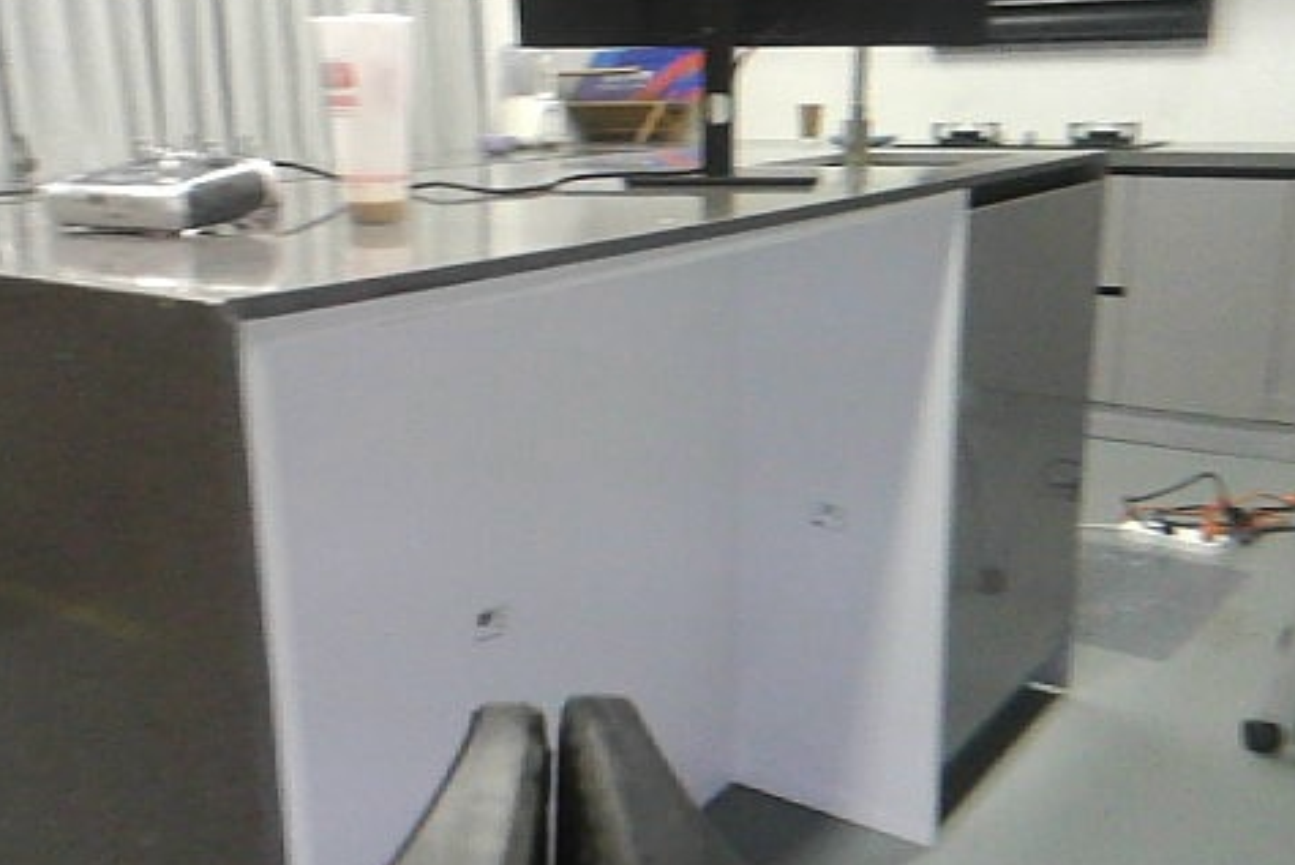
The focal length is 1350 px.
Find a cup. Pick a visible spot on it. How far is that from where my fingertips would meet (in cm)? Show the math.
Where the fingertips would meet: pixel (552, 802), depth ≈ 12.0 cm
Cup: pixel (366, 102), depth ≈ 121.3 cm
Forward = object depth − fingertip depth = 121.3 − 12.0 = 109.3 cm
Right of the fingertips ≈ -16.4 cm
Down from the fingertips ≈ -35.4 cm
Distance = √(forward² + right² + down²) = √(109.3² + (-16.4)² + (-35.4)²) = 116.1 cm
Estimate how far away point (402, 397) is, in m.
1.240
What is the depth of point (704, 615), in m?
1.945
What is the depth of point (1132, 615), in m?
2.701
